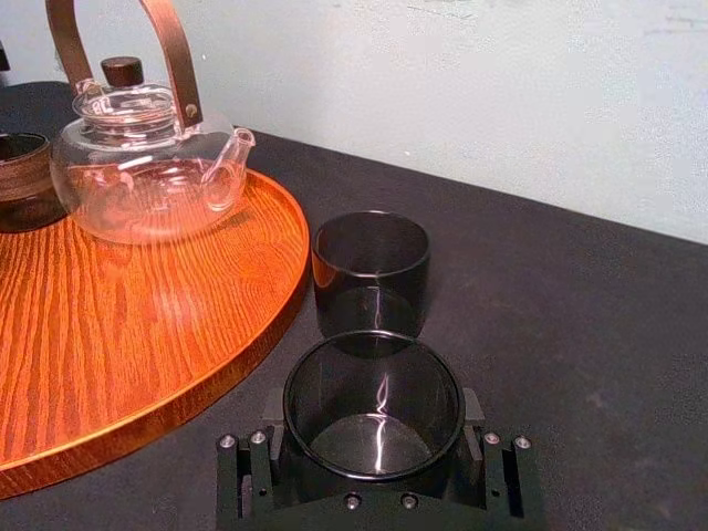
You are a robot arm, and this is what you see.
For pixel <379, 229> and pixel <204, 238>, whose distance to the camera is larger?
Looks like pixel <204, 238>.
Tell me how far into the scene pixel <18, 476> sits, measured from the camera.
Estimated at 0.180 meters.
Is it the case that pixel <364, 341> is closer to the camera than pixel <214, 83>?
Yes
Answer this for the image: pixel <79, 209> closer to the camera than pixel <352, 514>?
No
